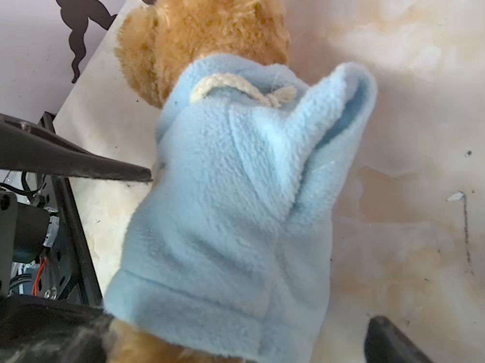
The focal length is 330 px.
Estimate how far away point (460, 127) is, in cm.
16.4
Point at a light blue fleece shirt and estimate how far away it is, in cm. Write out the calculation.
Pixel: (220, 283)
Edge pixels: (202, 350), (281, 65)
Apparent span = √((281 − 202)² + (350 − 65)²) = 296 px
Actual span ≈ 10.5 cm
Distance from the camera = focal length × actual span / apparent span = 330 × 10.5 / 296 = 11.7 cm
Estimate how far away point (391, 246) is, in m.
0.165
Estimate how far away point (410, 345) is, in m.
0.079
